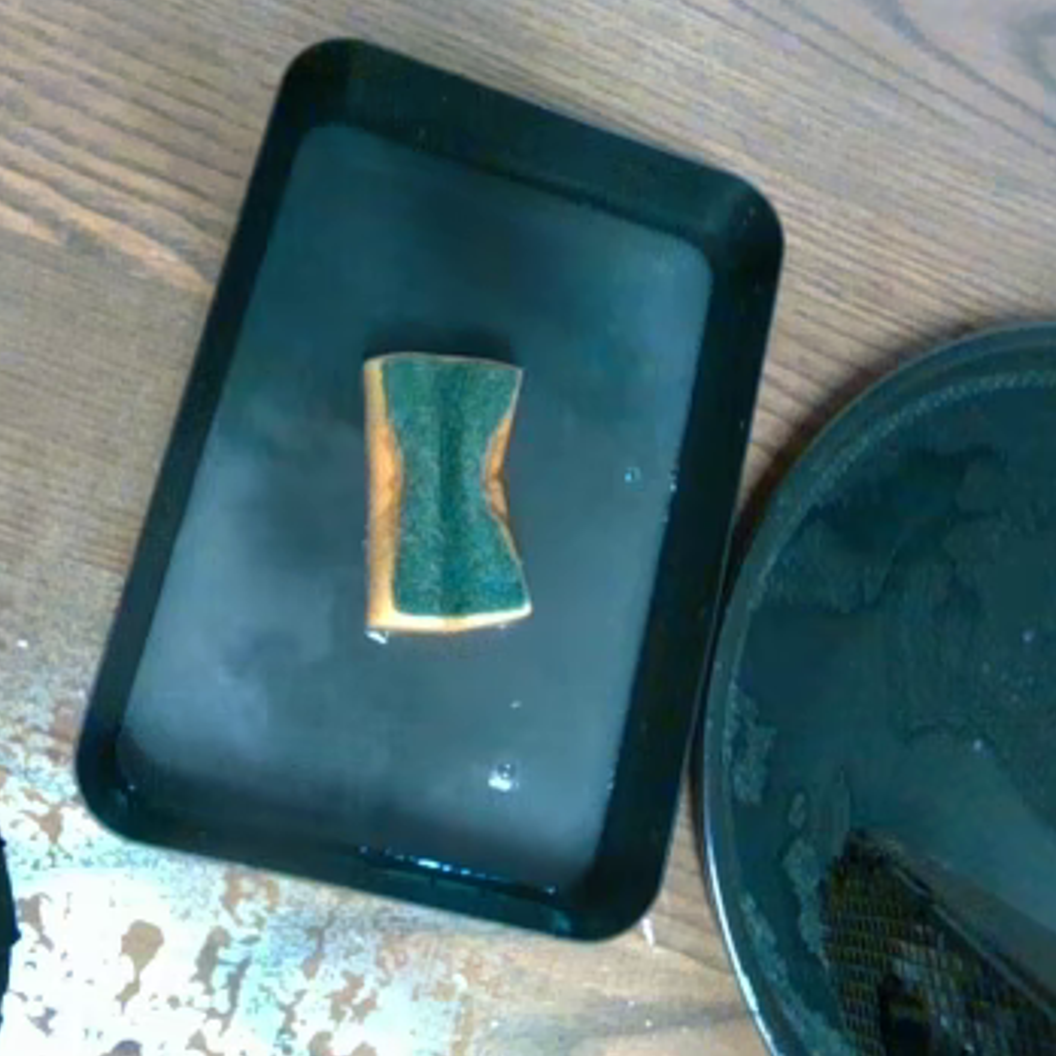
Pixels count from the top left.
Is the sponge wider than 22 mm in width?
1. Yes 2. No
-> 1
Should the sponge go down or up in the frame in order to reach the tray seen at (444, 772)?
1. up 2. down
-> 2
